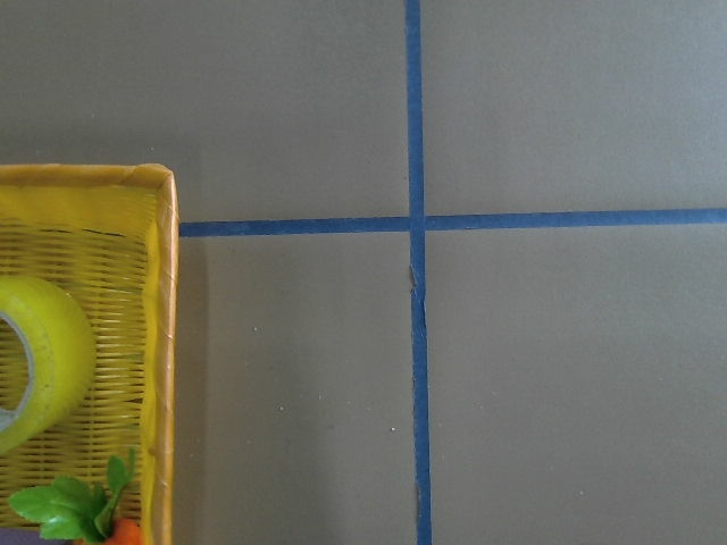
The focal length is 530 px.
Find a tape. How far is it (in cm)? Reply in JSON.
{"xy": [49, 323], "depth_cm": 31.5}
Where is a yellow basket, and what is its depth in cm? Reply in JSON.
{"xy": [92, 229], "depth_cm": 34.9}
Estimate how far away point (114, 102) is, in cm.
36.1
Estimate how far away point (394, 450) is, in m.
0.36
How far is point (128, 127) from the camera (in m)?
0.36
